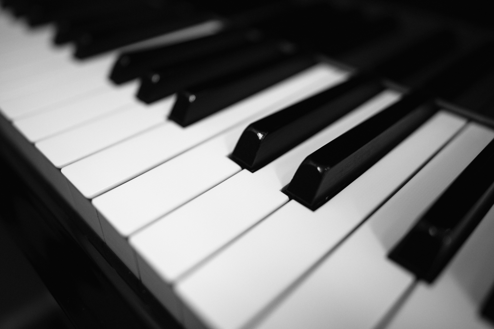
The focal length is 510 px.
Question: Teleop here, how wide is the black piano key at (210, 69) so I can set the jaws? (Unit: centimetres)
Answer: 1.0 cm

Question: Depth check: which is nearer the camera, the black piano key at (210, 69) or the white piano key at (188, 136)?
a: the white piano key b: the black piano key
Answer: a

